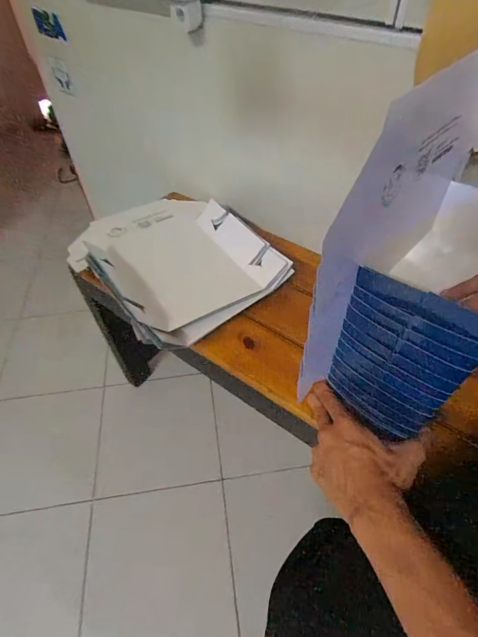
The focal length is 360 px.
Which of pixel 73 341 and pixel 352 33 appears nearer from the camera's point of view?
pixel 352 33

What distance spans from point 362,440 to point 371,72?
44.8cm

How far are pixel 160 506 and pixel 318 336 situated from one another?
2.130 ft

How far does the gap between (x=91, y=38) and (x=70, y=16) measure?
4.8 cm

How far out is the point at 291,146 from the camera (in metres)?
0.64

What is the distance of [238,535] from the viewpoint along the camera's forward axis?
2.686 feet

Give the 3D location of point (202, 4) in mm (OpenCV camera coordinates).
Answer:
(-51, -433, 499)

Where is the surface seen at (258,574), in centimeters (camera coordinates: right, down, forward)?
(4.1, 53.7, 75.9)

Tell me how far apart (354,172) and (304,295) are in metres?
0.23

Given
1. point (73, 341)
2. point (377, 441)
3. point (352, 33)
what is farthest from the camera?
point (73, 341)

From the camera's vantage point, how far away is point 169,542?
2.640ft

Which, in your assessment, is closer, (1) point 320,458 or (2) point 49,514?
(1) point 320,458

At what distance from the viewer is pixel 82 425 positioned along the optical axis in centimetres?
93.7

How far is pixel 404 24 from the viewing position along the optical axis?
0.40m

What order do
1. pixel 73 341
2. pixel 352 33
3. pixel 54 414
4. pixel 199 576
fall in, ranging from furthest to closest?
pixel 73 341
pixel 54 414
pixel 199 576
pixel 352 33

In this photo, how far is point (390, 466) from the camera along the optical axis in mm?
364

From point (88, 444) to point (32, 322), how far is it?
0.46 m

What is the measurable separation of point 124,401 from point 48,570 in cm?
38.5

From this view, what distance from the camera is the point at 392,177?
277 mm

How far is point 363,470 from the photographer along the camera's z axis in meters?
0.36

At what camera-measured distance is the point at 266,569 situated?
2.531ft

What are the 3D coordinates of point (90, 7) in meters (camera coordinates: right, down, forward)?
(-0.264, -0.554, 0.644)

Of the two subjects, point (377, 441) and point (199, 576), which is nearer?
point (377, 441)
